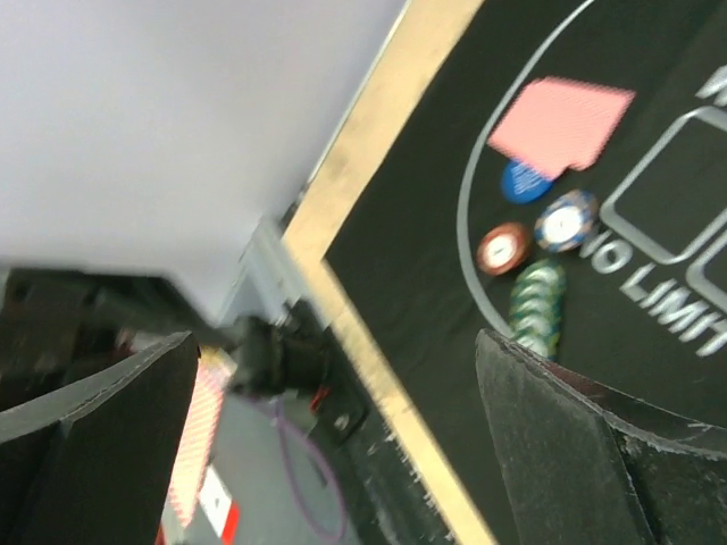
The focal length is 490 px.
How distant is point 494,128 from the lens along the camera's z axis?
1.598 ft

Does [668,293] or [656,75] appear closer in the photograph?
[668,293]

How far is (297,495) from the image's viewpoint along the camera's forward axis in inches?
24.04

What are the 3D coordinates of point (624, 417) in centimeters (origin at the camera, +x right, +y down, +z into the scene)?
(4.4, 2.5, 8.5)

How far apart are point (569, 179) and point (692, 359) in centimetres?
16.6

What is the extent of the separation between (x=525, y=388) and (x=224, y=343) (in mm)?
200

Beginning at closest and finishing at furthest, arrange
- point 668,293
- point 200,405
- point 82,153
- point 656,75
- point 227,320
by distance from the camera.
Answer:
point 200,405 → point 668,293 → point 656,75 → point 82,153 → point 227,320

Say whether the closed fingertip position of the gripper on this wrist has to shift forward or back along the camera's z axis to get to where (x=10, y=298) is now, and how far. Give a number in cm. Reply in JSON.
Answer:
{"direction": "forward", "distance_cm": 8.6}

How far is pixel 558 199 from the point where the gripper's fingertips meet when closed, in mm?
332

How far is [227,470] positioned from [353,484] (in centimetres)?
30.1

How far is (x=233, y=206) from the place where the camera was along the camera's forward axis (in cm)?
76.8

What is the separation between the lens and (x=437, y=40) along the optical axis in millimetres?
569

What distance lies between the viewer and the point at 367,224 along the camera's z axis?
60.8cm

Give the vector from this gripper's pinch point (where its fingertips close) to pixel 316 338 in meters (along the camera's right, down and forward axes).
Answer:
(-0.051, 0.056, 0.475)

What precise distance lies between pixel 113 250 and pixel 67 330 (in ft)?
1.692

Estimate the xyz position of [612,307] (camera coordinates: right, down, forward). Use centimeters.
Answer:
(18.6, 2.6, 37.7)

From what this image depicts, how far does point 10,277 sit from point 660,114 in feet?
1.426

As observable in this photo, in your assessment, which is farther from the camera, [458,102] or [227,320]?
[227,320]

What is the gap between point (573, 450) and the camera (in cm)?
8.9

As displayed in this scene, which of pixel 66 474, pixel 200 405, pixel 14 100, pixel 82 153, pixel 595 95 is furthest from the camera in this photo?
pixel 82 153

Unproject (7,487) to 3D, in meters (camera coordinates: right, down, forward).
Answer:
(-0.047, 0.028, 0.061)

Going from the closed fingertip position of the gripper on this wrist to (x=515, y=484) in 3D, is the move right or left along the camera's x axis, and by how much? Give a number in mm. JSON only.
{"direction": "right", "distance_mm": 46}

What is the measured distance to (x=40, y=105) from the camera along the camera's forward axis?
0.567 metres

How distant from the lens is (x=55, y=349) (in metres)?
0.263

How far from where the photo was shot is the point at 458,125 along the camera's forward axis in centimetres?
52.3

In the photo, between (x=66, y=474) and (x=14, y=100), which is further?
(x=14, y=100)

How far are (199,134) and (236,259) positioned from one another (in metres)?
0.236
